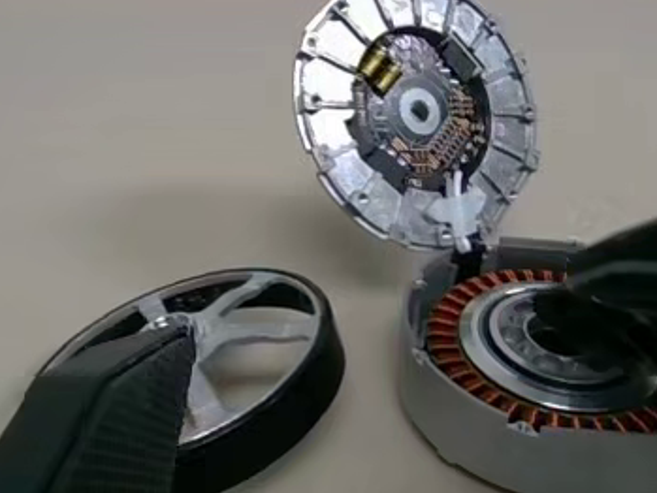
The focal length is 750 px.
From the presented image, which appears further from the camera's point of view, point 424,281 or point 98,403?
point 424,281

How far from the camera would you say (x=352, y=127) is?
0.761 ft

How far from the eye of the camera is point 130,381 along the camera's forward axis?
3.16 inches

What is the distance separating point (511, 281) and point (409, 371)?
0.052 m

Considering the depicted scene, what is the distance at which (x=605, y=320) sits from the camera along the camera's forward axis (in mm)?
191

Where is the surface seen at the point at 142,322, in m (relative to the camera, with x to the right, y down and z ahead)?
(-0.055, 0.023, 0.226)

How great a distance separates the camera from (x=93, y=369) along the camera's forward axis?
0.262 ft

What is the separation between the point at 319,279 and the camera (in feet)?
0.863

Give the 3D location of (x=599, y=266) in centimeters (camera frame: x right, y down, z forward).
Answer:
(6.6, 0.5, 17.8)

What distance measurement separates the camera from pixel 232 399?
19.3 cm

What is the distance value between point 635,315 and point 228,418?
0.102 metres

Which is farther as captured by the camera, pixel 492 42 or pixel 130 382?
pixel 492 42

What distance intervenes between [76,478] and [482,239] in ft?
0.623

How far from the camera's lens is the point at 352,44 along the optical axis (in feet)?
0.762

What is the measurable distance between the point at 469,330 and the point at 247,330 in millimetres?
63

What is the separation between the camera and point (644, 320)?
180mm

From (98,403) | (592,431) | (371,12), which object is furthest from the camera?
(371,12)
